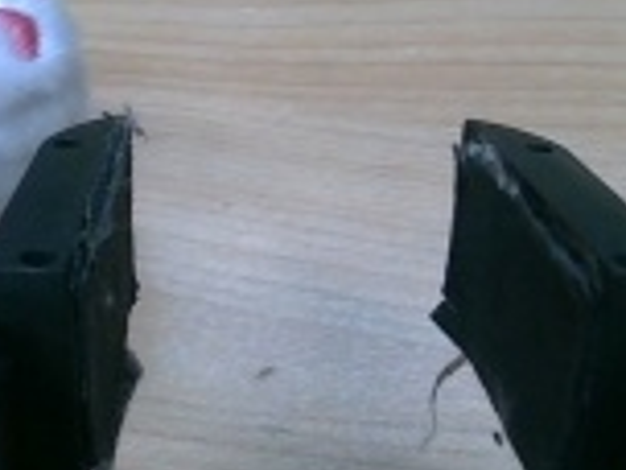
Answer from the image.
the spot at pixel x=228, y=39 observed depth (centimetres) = 17
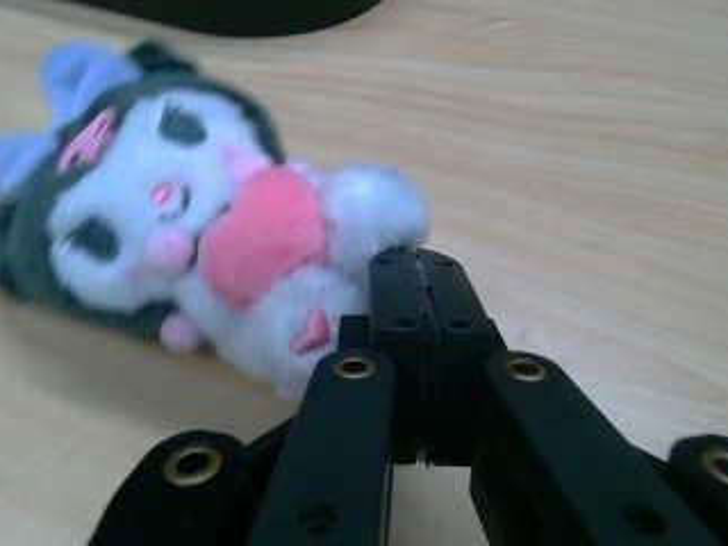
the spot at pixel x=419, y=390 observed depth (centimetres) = 8
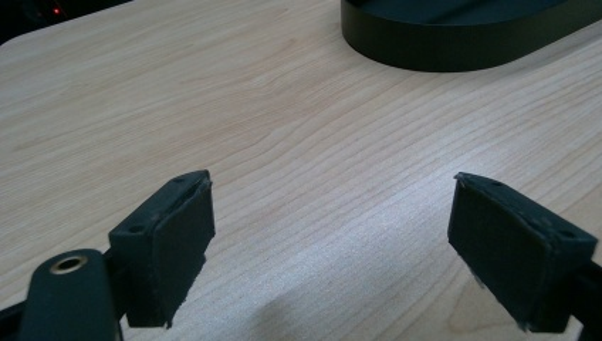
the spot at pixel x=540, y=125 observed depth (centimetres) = 16
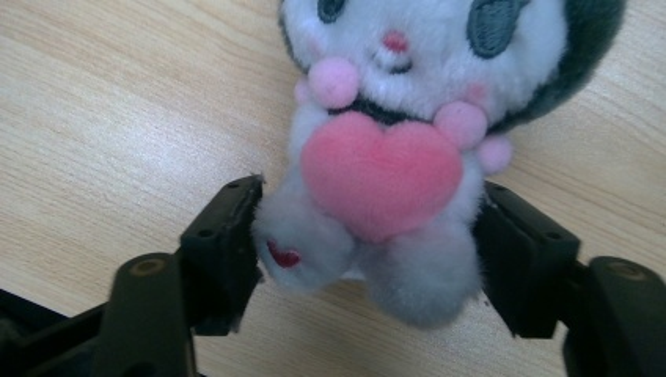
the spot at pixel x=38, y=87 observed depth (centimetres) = 12
